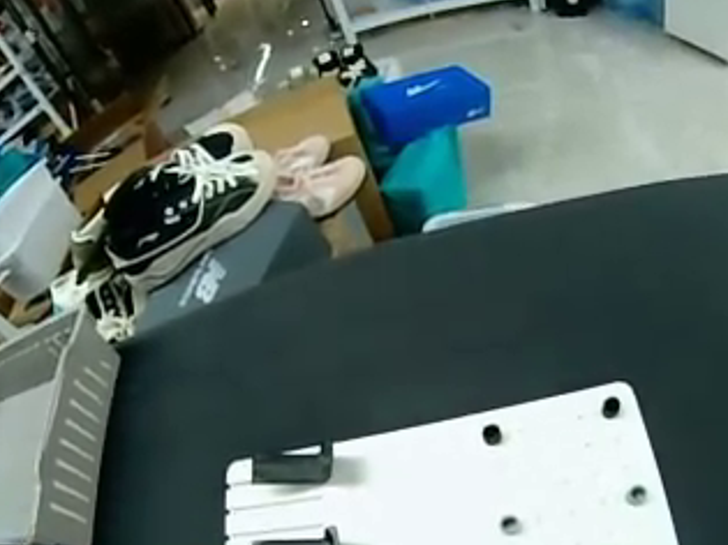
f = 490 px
| true distance the point at (493, 442) to the point at (202, 188) | 59.9 cm |
| range delta the point at (202, 188) minus the point at (719, 432) | 47.7 cm |
| the point at (384, 26) depth estimate | 299.0 cm |
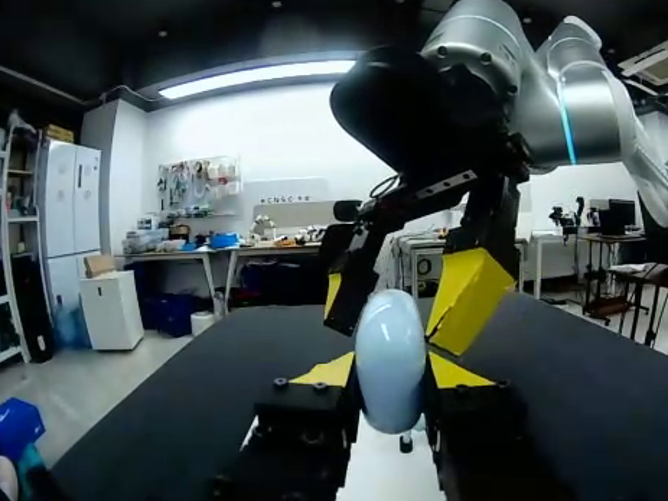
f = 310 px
| true distance the point at (559, 283) to the point at (283, 33) | 427.2 cm |
| range delta the point at (283, 33) minus the point at (401, 374) | 248.3 cm |
| the point at (296, 124) depth estimate | 308.6 cm |
